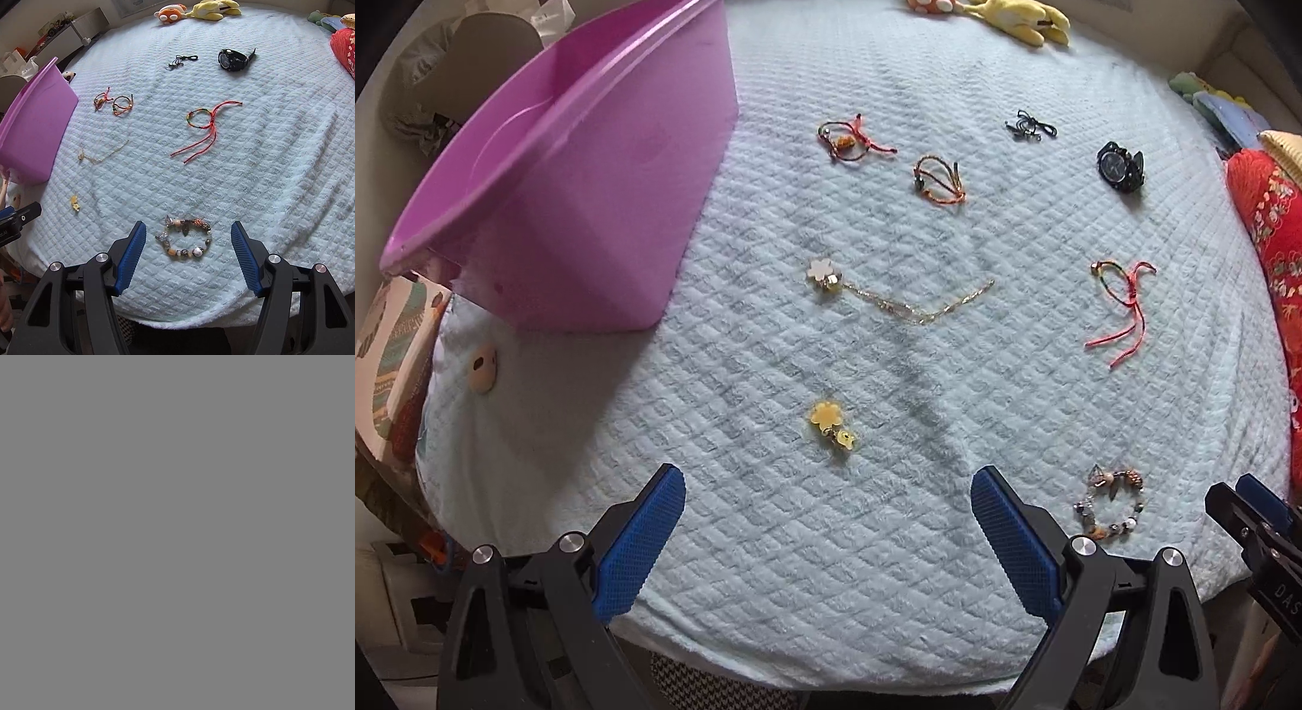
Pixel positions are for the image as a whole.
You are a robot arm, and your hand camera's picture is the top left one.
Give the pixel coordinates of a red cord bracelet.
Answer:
[204,123]

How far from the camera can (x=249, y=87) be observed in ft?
0.937

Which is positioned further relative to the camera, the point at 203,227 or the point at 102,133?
the point at 102,133

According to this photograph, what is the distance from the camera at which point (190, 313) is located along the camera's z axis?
180 millimetres

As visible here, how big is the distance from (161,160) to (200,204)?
97 mm

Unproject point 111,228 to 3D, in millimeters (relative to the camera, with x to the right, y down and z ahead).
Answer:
(-107, 82, 249)

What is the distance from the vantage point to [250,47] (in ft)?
1.132

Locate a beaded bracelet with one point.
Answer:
(184, 237)

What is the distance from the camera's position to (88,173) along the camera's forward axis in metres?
0.308

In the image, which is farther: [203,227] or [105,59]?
[105,59]

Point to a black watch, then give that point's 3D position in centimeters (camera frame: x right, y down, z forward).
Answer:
[233,60], at (11.8, -26.5, 29.5)

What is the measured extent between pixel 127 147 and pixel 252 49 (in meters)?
0.435

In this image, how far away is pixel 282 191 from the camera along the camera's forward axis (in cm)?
20.2

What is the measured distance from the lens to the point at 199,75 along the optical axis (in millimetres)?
333

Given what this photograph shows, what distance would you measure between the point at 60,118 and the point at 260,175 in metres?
0.513

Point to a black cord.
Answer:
[182, 61]

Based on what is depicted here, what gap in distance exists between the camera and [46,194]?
332 millimetres

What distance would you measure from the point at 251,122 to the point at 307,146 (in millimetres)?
103

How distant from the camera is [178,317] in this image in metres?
0.183

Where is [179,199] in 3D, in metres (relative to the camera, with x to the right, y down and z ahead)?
(0.002, 0.032, 0.240)

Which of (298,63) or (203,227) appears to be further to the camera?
(298,63)
